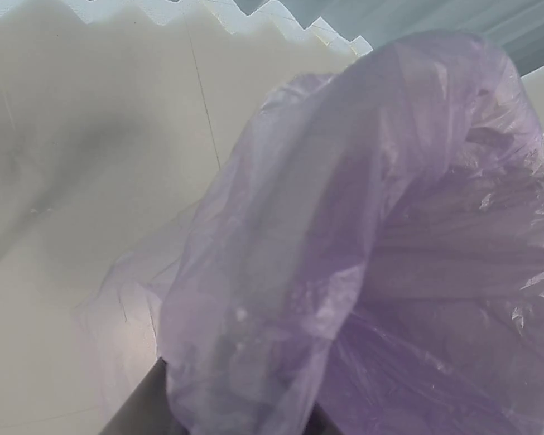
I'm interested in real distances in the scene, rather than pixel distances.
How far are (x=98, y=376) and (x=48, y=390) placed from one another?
8.0cm

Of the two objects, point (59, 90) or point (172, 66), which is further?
point (172, 66)

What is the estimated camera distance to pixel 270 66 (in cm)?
67.2

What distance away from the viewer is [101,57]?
42.0 cm

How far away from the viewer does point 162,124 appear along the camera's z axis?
0.482 metres

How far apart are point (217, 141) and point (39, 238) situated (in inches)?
14.43

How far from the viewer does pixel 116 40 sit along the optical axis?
442 millimetres

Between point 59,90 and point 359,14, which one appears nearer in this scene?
point 59,90

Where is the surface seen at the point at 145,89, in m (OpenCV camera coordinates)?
(-0.230, -0.239, 0.469)

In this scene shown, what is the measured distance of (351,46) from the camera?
939 mm

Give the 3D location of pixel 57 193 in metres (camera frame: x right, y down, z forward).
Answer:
(-0.324, -0.030, 0.362)

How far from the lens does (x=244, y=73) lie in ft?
2.029

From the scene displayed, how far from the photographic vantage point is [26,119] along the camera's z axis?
13.21 inches

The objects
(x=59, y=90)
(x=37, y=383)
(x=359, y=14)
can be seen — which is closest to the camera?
(x=37, y=383)

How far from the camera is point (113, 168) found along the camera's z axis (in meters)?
0.420

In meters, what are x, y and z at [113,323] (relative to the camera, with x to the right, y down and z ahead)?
(-0.237, 0.172, 0.393)

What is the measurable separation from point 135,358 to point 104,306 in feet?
0.326

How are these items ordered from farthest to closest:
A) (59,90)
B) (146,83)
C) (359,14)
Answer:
(359,14) → (146,83) → (59,90)

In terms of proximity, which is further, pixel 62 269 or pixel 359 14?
pixel 359 14

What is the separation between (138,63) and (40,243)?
376 millimetres

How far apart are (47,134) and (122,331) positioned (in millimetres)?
341

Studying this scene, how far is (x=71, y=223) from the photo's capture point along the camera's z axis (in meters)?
0.372

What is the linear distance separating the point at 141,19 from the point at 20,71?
0.279 m
